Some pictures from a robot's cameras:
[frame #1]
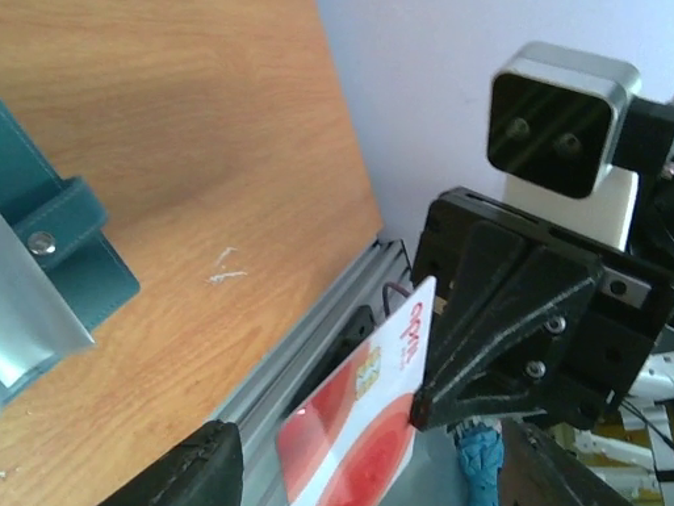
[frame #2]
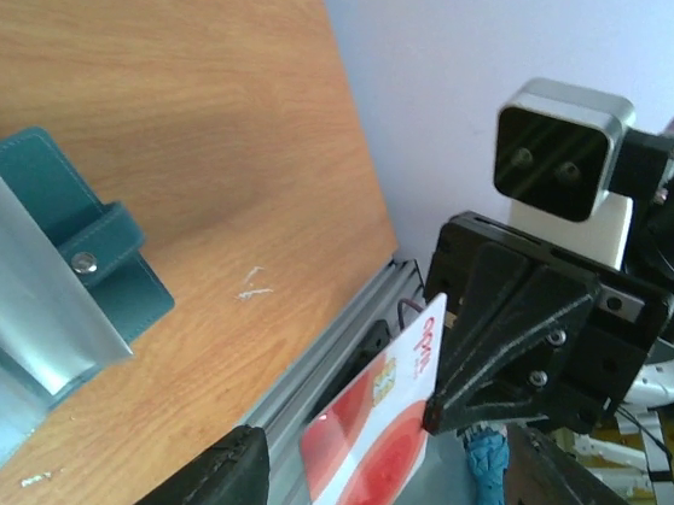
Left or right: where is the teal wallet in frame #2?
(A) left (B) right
A
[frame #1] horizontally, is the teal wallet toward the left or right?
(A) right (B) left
B
